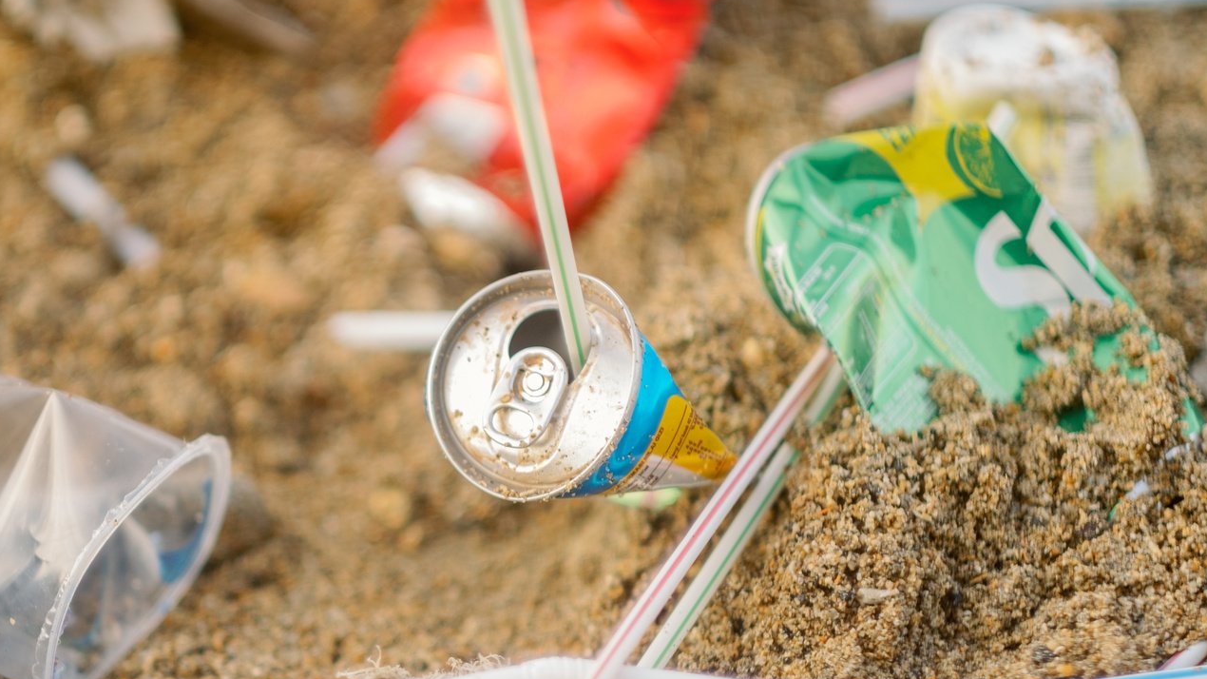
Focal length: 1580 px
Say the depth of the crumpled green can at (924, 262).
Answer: Its depth is about 41.4 cm.
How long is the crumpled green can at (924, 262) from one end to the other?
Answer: I'd say 13.0 cm.
